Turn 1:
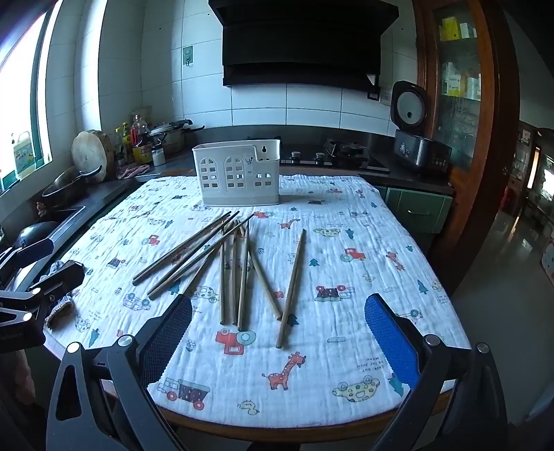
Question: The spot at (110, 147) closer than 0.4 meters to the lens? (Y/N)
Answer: N

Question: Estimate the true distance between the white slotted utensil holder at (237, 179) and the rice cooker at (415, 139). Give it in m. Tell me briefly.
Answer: Close to 0.896 meters.

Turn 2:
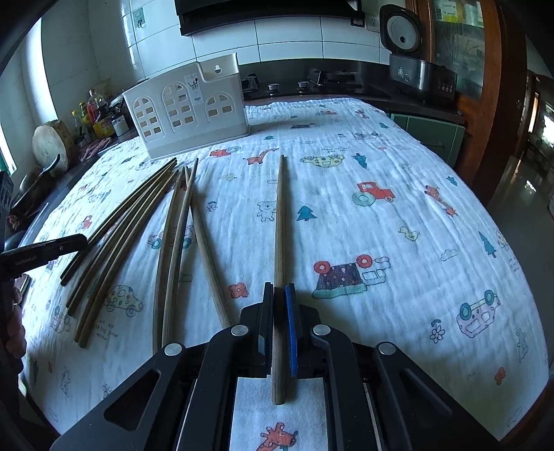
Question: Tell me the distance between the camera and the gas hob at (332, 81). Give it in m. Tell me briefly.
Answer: Approximately 0.682 meters.

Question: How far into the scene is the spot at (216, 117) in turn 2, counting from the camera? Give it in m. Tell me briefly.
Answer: Estimated at 0.284 meters.

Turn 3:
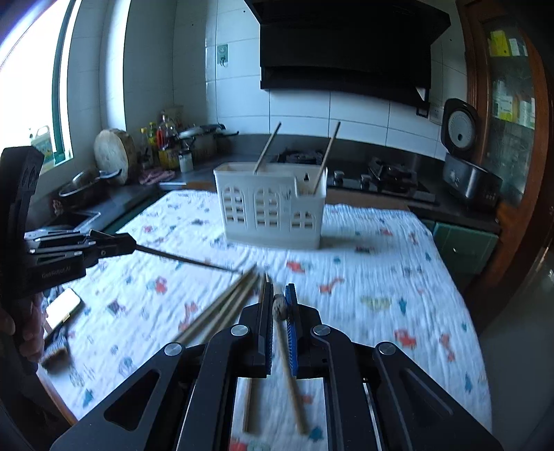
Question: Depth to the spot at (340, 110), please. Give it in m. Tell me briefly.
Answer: It's 0.962 meters away.

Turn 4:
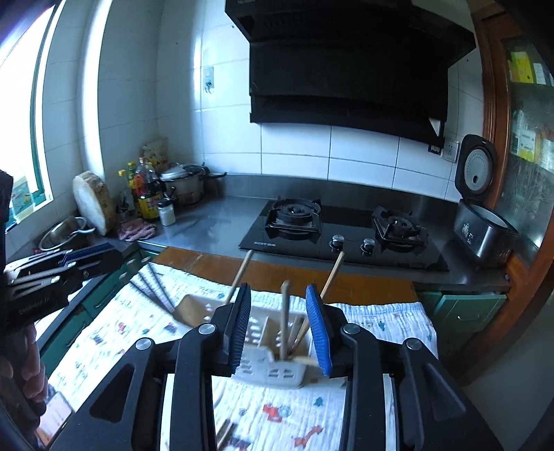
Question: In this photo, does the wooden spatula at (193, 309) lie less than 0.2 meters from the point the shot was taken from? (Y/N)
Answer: N

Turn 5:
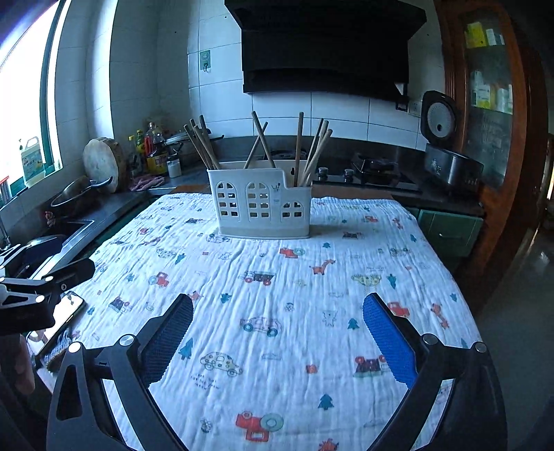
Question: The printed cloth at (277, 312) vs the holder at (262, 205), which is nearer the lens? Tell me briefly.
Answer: the printed cloth

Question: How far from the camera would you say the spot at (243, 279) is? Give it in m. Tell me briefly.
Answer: It's 0.331 meters away.

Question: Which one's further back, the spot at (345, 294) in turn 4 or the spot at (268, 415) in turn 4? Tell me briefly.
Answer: The spot at (345, 294) in turn 4 is the farther one.

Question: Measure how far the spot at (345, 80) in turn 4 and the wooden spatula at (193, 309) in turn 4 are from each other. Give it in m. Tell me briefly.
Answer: I'd say 0.922 meters.

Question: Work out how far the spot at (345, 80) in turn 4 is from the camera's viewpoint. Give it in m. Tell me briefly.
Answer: Its depth is about 0.657 meters.

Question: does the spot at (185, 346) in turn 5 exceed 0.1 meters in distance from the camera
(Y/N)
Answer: Y

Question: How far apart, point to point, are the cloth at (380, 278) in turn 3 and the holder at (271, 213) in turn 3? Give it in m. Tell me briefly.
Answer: Roughly 0.221 meters.

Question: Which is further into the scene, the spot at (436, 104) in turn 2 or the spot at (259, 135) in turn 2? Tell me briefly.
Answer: I think the spot at (436, 104) in turn 2.

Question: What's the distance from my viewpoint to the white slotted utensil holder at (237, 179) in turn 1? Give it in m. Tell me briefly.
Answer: Maybe 0.459 meters.

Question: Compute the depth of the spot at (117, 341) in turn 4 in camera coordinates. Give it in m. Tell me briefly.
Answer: Somewhere near 0.332 meters.

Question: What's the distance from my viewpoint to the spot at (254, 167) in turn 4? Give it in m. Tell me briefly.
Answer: It's roughly 1.046 meters from the lens.

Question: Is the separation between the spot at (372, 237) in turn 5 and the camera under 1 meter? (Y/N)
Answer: Y

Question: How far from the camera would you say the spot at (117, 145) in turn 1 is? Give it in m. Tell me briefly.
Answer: Around 0.841 meters.

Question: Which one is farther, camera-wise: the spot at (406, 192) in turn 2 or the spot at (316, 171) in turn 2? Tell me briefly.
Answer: Probably the spot at (316, 171) in turn 2.

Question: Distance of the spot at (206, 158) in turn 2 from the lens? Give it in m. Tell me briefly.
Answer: Around 0.274 meters.

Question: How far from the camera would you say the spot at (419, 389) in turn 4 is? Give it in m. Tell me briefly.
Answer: Approximately 0.043 meters.

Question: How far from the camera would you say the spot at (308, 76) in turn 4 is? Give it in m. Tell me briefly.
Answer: The depth is 0.686 meters.

